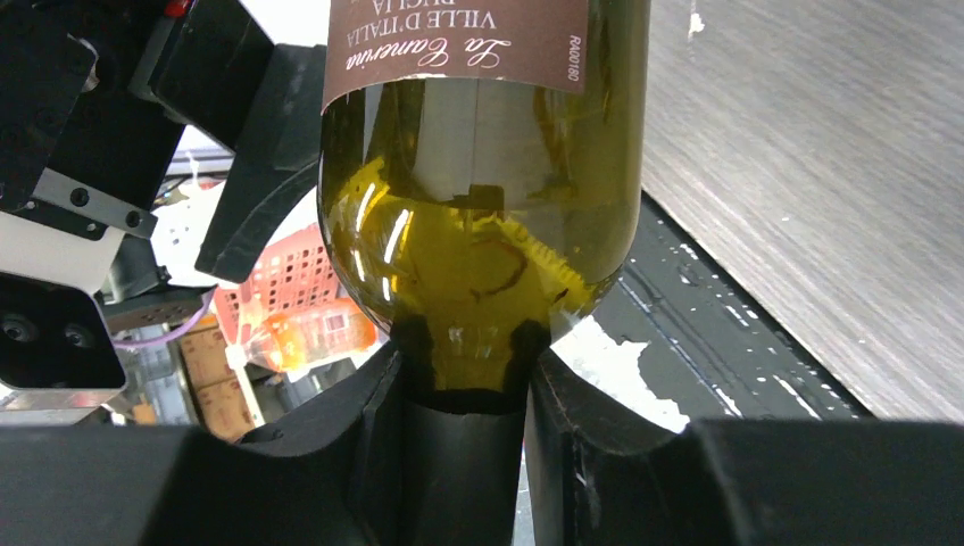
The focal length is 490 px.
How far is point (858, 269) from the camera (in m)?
0.258
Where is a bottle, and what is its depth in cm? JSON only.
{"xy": [487, 90], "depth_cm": 7.9}
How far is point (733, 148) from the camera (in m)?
0.295
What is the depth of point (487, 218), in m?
0.082
